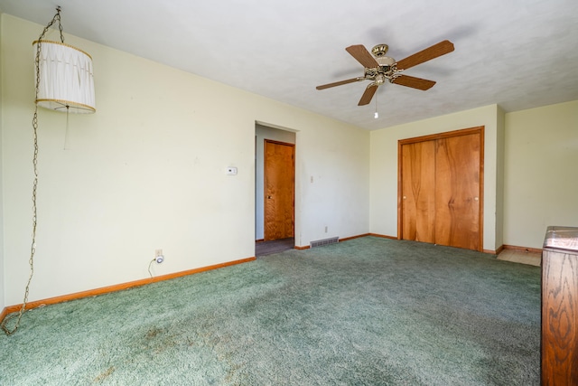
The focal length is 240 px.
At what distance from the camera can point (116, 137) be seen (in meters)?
2.57

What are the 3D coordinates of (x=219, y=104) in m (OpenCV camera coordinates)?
(-0.98, -1.26, 3.34)

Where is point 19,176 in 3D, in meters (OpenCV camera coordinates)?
(-2.42, -0.15, 2.11)

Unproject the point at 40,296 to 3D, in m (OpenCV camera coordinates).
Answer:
(-2.32, 0.96, 2.19)

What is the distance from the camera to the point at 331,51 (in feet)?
8.27

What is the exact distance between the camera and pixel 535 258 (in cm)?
378

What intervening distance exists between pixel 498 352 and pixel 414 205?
3869 mm

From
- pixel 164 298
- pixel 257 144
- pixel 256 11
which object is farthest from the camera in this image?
pixel 257 144

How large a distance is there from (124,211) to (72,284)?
822mm

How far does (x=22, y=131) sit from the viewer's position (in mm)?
2123

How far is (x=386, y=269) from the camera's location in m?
3.24

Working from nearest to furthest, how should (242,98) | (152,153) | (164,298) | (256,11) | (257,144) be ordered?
1. (256,11)
2. (164,298)
3. (152,153)
4. (242,98)
5. (257,144)

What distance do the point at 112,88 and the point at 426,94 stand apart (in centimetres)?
419

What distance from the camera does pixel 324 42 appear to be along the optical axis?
238 centimetres

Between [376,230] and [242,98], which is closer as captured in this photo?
[242,98]

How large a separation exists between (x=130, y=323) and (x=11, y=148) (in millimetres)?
1870

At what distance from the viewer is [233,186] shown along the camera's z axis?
3502mm

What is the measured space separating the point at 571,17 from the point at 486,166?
2.61 metres

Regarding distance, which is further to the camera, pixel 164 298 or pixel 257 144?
pixel 257 144

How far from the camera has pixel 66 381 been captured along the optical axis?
4.40 ft

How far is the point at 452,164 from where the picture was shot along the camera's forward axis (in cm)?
459

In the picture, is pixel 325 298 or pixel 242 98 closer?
pixel 325 298

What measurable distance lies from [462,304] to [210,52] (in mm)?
3655
